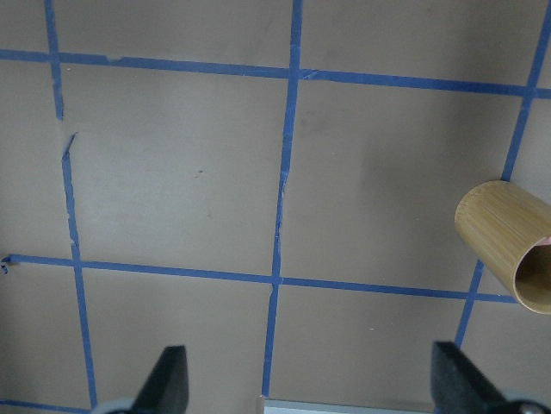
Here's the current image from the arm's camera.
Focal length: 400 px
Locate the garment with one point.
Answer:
Not in frame
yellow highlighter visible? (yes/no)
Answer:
No
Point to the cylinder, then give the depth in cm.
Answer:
[508, 243], 34.7 centimetres
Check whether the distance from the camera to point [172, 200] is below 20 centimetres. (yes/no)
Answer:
No
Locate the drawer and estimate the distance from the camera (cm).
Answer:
Drawer not visible
